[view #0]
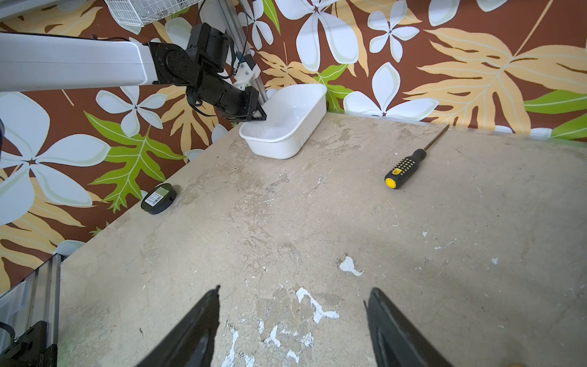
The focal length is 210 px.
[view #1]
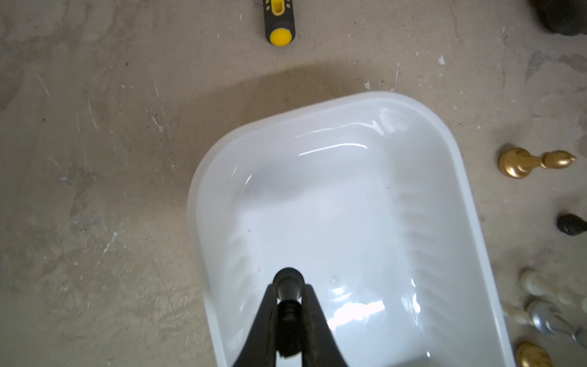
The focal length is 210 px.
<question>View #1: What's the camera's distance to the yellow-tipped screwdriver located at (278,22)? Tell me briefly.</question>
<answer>Roughly 16.2 cm from the viewpoint.</answer>
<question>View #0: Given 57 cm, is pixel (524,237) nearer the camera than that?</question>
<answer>Yes</answer>
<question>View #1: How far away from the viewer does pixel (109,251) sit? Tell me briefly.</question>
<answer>About 18.4 cm from the camera.</answer>
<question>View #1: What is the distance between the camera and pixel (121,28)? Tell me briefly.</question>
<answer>19.0 cm, roughly.</answer>
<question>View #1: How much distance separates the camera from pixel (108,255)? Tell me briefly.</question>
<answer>18.4 cm.</answer>
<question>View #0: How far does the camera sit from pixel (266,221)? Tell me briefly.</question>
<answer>About 38.0 cm from the camera.</answer>
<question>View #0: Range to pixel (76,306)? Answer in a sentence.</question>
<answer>It's roughly 38.9 cm from the lens.</answer>
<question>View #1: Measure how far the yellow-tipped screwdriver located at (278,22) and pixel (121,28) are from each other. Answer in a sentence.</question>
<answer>I get 15.1 cm.</answer>
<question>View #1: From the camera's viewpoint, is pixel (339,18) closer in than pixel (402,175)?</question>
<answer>No</answer>
